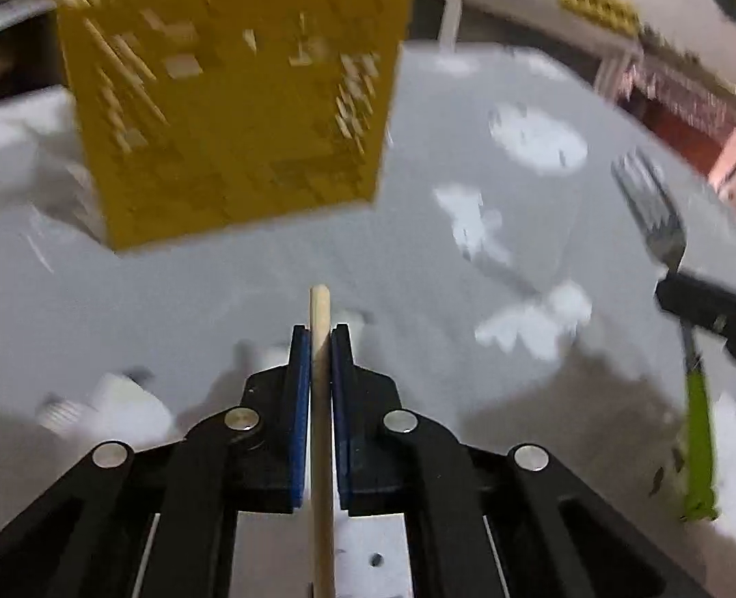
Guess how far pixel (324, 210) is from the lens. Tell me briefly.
Around 0.226 m.
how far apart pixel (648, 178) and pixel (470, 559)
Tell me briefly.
Estimated: 0.401 m.
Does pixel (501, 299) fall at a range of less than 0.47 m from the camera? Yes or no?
yes
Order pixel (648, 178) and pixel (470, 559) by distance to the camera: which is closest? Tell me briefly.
It looks like pixel (470, 559) is nearer.
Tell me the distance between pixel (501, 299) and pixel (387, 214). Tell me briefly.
Approximately 0.078 m.
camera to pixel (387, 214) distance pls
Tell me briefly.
Pixel (387, 214) sits about 0.232 m away.
